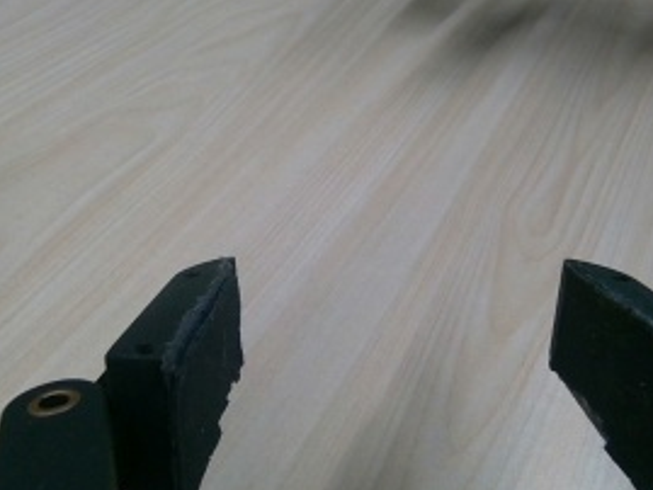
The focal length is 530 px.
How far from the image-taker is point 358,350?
17.1cm

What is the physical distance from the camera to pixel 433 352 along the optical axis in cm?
17.1

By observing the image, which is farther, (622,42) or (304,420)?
(622,42)

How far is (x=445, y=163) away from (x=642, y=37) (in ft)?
0.582

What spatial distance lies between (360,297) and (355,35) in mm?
171

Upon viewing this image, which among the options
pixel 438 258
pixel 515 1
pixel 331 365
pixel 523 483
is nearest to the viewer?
pixel 523 483

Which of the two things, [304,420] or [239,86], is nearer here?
[304,420]

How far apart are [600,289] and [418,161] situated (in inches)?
5.94

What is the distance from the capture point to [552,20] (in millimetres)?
311

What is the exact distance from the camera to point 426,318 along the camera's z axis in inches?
7.03

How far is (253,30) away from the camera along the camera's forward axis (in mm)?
290

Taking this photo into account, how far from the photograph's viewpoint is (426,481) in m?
0.145

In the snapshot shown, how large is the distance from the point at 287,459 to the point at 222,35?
0.735 feet

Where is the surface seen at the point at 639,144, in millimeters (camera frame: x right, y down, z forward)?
(148, -48, 242)

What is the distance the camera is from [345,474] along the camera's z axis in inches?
5.75

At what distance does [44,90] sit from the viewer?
25.0 centimetres

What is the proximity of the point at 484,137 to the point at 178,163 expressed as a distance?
13.6cm

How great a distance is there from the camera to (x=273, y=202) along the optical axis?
21.0 centimetres

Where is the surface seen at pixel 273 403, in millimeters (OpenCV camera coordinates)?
(-16, 48, 158)

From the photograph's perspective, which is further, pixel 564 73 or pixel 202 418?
pixel 564 73

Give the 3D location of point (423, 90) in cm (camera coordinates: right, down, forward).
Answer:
(4.8, -7.6, 26.1)

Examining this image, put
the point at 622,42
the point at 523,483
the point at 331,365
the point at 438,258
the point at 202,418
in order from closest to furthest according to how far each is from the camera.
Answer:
the point at 202,418, the point at 523,483, the point at 331,365, the point at 438,258, the point at 622,42

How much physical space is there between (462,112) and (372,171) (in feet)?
0.204
